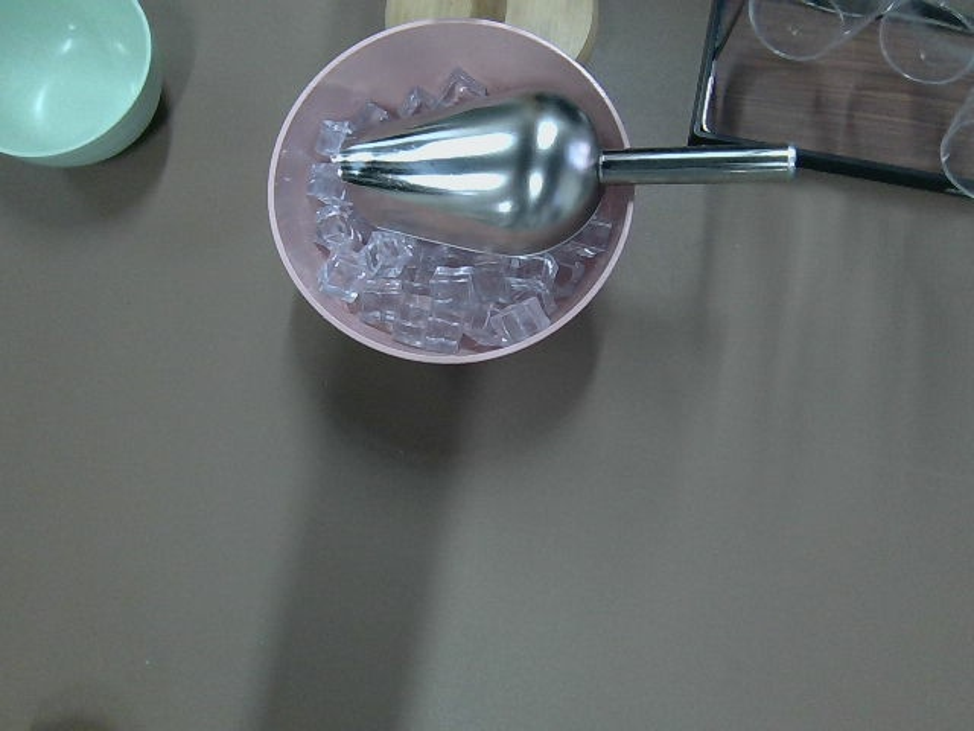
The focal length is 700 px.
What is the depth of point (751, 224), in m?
0.470
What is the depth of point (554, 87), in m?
0.406
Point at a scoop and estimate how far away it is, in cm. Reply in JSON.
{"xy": [506, 174], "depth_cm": 36.3}
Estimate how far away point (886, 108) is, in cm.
47.8
